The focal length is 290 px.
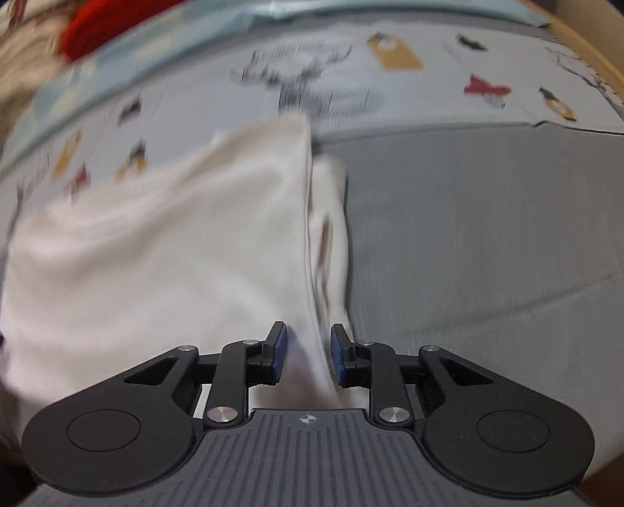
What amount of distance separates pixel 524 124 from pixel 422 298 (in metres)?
0.27

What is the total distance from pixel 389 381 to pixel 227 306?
127 millimetres

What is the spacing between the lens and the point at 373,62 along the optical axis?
1.090 feet

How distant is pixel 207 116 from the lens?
1.096 feet

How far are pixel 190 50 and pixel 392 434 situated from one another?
0.69 m

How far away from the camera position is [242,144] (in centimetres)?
21.8

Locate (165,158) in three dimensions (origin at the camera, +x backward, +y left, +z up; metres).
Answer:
(-0.313, 0.174, 0.125)

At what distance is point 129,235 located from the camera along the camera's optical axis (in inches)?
8.30

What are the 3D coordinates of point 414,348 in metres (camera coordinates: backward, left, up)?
(-0.185, -0.072, -0.059)

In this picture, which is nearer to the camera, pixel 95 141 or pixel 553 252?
pixel 553 252

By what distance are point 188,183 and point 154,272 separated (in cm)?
7.6

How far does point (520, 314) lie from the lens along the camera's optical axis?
0.582 ft

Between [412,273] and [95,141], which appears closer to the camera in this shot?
[412,273]

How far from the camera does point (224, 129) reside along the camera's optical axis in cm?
31.3

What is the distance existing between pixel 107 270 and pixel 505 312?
31.4cm

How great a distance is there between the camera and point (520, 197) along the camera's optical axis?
0.22 metres

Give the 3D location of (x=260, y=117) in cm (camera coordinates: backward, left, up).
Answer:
(-31.0, 5.5, 16.5)

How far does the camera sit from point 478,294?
0.19 meters

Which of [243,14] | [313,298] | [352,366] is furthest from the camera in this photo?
[243,14]

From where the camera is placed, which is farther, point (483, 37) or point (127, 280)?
point (483, 37)

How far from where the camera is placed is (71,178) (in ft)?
1.17

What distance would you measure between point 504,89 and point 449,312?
1.089ft

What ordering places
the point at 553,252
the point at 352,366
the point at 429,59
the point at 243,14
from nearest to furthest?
the point at 352,366, the point at 553,252, the point at 429,59, the point at 243,14
